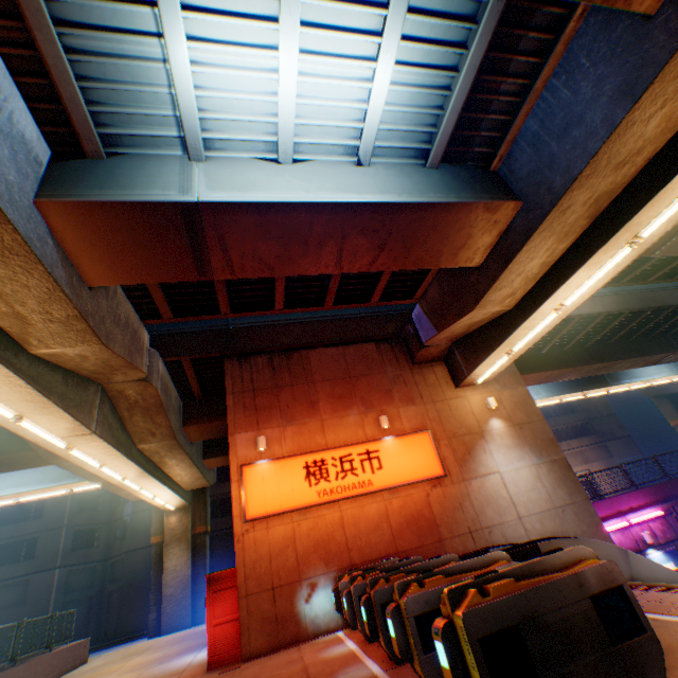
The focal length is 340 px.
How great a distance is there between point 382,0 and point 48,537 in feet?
133

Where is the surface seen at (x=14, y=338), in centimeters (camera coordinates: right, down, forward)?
(-658, -1, 687)

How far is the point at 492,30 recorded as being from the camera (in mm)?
6043

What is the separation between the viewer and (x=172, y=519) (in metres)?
21.1

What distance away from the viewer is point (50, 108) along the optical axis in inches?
227

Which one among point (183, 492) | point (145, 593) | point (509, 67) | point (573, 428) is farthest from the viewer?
point (573, 428)

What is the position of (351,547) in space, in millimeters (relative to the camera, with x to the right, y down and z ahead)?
(368, 6285, 10234)

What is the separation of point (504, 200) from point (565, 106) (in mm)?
1929

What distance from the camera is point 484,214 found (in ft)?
26.5

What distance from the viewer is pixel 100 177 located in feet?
20.0

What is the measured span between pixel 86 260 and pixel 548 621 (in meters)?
8.94

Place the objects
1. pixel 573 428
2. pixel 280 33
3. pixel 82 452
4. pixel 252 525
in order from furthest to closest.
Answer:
pixel 573 428
pixel 82 452
pixel 252 525
pixel 280 33

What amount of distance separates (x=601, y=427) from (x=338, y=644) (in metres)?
49.7

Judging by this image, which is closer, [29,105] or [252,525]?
[29,105]

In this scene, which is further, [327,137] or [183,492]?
[183,492]

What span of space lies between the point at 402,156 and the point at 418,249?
2.22m

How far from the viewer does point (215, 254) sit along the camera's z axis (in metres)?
7.30

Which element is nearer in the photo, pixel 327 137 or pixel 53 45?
pixel 53 45

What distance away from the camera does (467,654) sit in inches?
126

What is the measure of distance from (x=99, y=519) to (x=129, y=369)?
3110cm

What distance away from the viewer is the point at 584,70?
6293 millimetres

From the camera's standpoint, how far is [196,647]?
1190cm

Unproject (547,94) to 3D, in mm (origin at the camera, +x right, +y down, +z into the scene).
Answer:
(4337, -5087, 7062)
